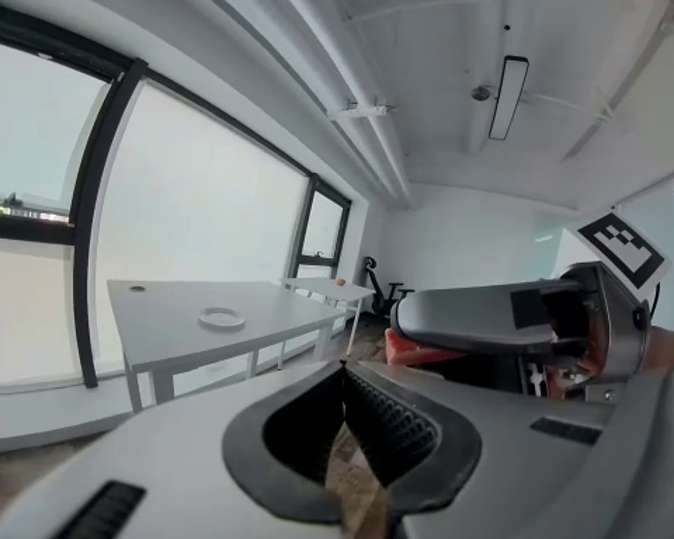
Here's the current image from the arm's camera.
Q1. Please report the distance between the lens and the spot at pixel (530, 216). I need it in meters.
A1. 2.50

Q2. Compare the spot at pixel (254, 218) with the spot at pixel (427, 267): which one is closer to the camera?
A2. spot at pixel (254, 218)

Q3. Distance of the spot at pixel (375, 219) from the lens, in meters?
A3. 3.02

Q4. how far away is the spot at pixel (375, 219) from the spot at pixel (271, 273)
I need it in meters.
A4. 1.77

